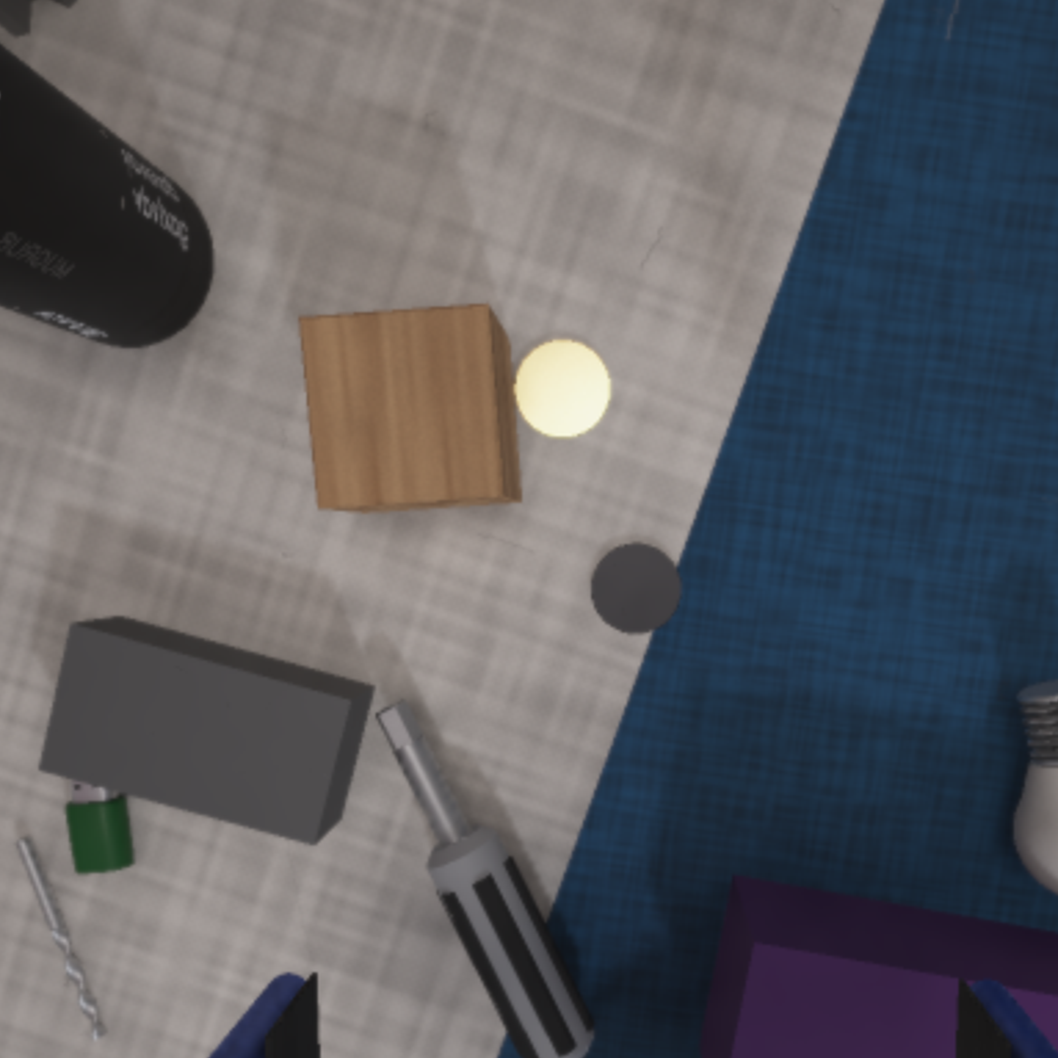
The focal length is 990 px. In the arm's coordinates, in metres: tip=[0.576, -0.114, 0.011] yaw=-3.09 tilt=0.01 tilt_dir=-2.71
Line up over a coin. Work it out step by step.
Coin: at (636, 589)
Where the gripper would land: (632, 847)
Gap right in the picture ≈ 0.001 m
Gap up in the picture ≈ 0.067 m
Picture right, in the arm's axes = (cos(yaw), sin(yaw)) = (cos(-3.09), sin(-3.09)) = (-0.999, -0.052)
Picture up, in the arm's axes = (-sin(yaw), cos(yaw)) = (0.052, -0.999)
Move = gap right · picture right + gap up · picture up = 0.001 · (-0.999, -0.052) + 0.067 · (0.052, -0.999) = (0.002, -0.067) m
New position = tip + move = (0.576, -0.114) + (0.002, -0.067) = (0.578, -0.181) m
Length of the move = √(0.002² + (-0.067)²) = 0.067 m
Lined up already (within 0.02 m)? 0.067 ≥ 0.02, so no
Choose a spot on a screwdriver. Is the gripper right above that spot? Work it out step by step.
Screwdriver: at (493, 912)
Where the gripper would land: (632, 847)
Gap right in the picture ≈ -0.033 m
Gap up in the picture ≈ -0.008 m
Picture right, in the arm's axes = (cos(yaw), sin(yaw)) = (cos(-3.09), sin(-3.09)) = (-0.999, -0.052)
Picture up, in the arm's axes = (-sin(yaw), cos(yaw)) = (0.052, -0.999)
Move = gap right · picture right + gap up · picture up = -0.033 · (-0.999, -0.052) + (-0.008) · (0.052, -0.999) = (0.033, 0.010) m
New position = tip + move = (0.576, -0.114) + (0.033, 0.010) = (0.609, -0.104) m
Length of the move = √(0.033² + 0.010²) = 0.034 m
Lined up (within 0.02 m)? 0.034 ≥ 0.02, so no
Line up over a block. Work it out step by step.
Block: at (877, 1034)
Where the gripper would land: (632, 847)
Gap right in the picture ≈ 0.054 m
Gap up in the picture ≈ -0.028 m
Picture right, in the arm's axes = (cos(yaw), sin(yaw)) = (cos(-3.09), sin(-3.09)) = (-0.999, -0.052)
Picture up, in the arm's axes = (-sin(yaw), cos(yaw)) = (0.052, -0.999)
Move = gap right · picture right + gap up · picture up = 0.054 · (-0.999, -0.052) + (-0.028) · (0.052, -0.999) = (-0.055, 0.025) m
New position = tip + move = (0.576, -0.114) + (-0.055, 0.025) = (0.521, -0.089) m
Length of the move = √((-0.055)² + 0.025²) = 0.060 m
Lined up already (within 0.02 m)? 0.060 ≥ 0.02, so no
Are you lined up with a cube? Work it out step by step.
Cube: at (410, 410)
Where the gripper would land: (632, 847)
Gap right in the picture ≈ -0.046 m
Gap up in the picture ≈ 0.106 m
Picture right, in the arm's axes = (cos(yaw), sin(yaw)) = (cos(-3.09), sin(-3.09)) = (-0.999, -0.052)
Picture up, in the arm's axes = (-sin(yaw), cos(yaw)) = (0.052, -0.999)
Move = gap right · picture right + gap up · picture up = -0.046 · (-0.999, -0.052) + 0.106 · (0.052, -0.999) = (0.051, -0.104) m
New position = tip + move = (0.576, -0.114) + (0.051, -0.104) = (0.627, -0.218) m
Length of the move = √(0.051² + (-0.104)²) = 0.116 m
Lined up (within 0.02 m)? 0.116 ≥ 0.02, so no
